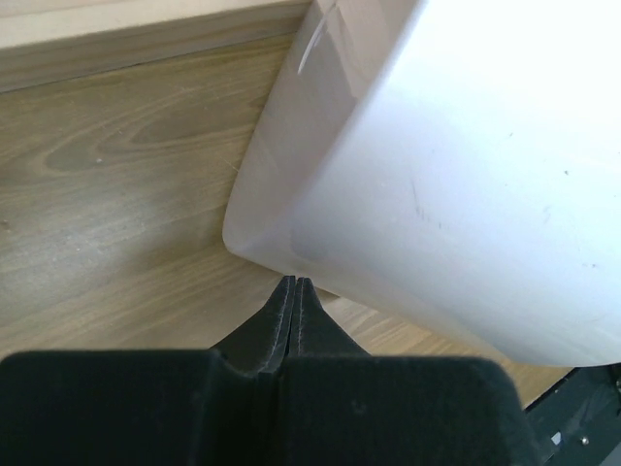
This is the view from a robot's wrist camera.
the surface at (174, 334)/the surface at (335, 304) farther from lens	the surface at (335, 304)
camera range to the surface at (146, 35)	24.4 cm
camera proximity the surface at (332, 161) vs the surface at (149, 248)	the surface at (332, 161)
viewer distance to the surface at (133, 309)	27.3 cm
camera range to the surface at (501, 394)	3.2 cm
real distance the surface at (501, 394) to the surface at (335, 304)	30.8 cm
